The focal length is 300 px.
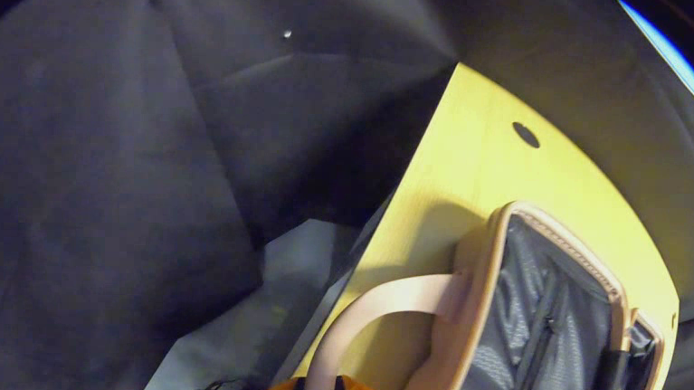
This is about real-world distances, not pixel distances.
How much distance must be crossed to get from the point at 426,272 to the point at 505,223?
0.074 metres

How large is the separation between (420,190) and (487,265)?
114mm

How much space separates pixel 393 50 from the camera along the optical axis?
43.4 cm

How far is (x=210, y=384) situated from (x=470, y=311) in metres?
0.837

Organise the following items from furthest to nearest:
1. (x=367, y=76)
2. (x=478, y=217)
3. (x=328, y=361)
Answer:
1. (x=367, y=76)
2. (x=478, y=217)
3. (x=328, y=361)

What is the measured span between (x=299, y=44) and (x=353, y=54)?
0.304ft

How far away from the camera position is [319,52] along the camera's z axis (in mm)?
409

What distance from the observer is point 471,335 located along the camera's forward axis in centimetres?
11.7

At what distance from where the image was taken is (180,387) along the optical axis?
561 millimetres

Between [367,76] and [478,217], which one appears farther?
[367,76]

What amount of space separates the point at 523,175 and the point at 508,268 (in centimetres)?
20.6

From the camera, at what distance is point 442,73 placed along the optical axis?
1.622 ft

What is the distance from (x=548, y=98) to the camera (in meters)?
0.401

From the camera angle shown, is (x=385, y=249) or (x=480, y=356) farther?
(x=385, y=249)

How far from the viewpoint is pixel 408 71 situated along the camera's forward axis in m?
0.485

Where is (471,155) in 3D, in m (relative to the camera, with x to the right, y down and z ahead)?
(0.135, -0.054, 0.298)

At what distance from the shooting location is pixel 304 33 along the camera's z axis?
0.365 m

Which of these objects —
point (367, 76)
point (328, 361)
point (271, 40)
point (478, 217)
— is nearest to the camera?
point (328, 361)

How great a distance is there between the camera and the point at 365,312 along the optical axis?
0.135 meters

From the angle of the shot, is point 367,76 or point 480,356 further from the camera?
point 367,76

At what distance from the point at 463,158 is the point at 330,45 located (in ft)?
0.941

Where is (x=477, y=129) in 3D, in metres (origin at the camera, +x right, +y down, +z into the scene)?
(0.159, -0.098, 0.331)

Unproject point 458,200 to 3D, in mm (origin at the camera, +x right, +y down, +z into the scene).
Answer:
(100, 2, 253)
